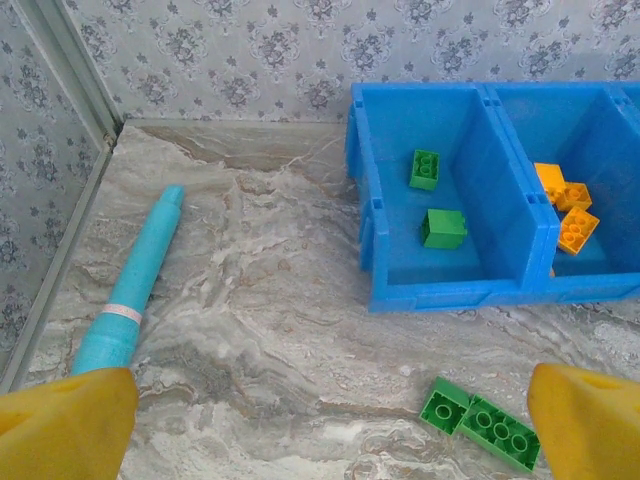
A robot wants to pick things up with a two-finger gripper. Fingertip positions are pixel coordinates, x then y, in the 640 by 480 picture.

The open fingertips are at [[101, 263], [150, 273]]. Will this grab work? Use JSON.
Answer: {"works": false, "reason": "finger_hits_object"}

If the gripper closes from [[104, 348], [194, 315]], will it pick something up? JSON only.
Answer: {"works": false, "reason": "finger_hits_object"}

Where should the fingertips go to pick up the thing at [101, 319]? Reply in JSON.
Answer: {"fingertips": [[124, 257], [168, 301]]}

